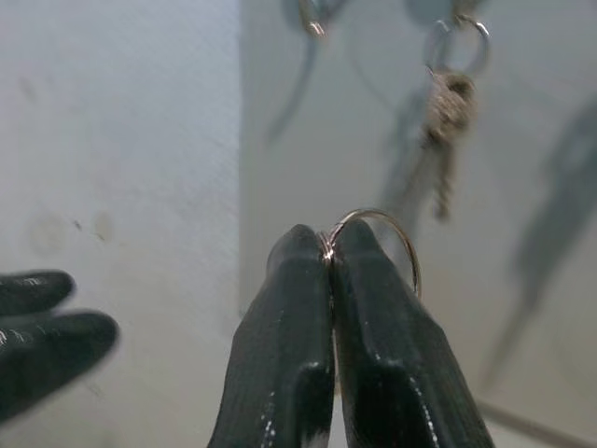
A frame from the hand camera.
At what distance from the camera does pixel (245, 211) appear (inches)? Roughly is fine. It's roughly 9 inches from the lens.
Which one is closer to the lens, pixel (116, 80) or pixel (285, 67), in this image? Pixel (285, 67) is closest.
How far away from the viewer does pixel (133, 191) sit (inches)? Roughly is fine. Roughly 11 inches from the viewpoint.
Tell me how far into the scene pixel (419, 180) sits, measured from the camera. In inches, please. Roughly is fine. Approximately 6 inches.
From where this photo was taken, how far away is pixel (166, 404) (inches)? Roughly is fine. It's about 13 inches away.
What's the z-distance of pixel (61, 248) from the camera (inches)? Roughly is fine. The depth is 15 inches.
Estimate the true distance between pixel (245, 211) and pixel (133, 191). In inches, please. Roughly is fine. My estimate is 4 inches.
